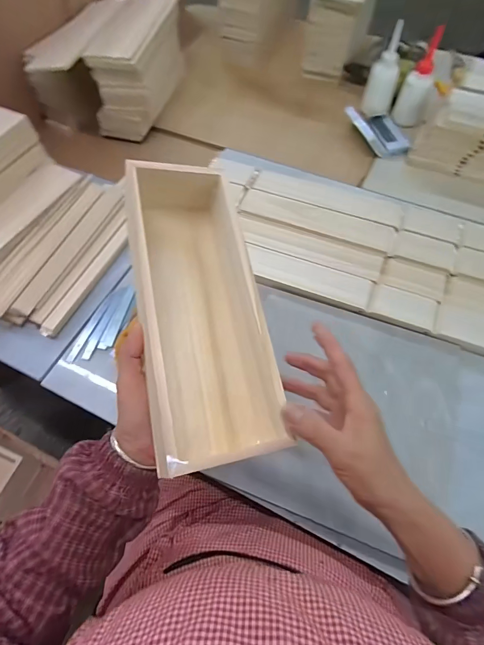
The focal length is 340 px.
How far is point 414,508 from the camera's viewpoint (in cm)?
25.1

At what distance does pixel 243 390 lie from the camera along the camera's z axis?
0.331m

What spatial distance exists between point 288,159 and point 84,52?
45.1cm

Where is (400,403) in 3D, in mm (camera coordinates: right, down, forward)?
(222, 113, 480)

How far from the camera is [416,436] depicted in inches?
17.83

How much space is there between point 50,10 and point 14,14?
77 millimetres

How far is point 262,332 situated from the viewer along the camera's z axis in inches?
11.80

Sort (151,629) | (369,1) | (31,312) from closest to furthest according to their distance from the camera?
(151,629) < (31,312) < (369,1)

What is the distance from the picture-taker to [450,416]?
1.557 feet

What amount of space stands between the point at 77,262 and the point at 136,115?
375 mm

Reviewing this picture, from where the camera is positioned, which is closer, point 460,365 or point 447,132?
point 460,365

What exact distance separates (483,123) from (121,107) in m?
0.705

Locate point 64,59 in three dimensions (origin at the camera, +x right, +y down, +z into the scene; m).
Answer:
(-0.345, -0.513, 0.670)

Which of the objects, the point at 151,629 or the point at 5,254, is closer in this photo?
the point at 151,629

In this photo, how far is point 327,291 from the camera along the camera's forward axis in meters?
0.564

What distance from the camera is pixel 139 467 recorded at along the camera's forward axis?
0.301 metres

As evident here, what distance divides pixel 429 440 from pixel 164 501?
373 millimetres

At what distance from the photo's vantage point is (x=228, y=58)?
88.8 cm

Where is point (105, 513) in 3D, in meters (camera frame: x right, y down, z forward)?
(-0.117, 0.164, 0.294)

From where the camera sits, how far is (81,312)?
55.8cm

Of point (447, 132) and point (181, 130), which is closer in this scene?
point (447, 132)

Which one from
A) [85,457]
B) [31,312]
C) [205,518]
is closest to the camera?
[85,457]

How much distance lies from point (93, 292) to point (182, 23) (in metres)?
0.890
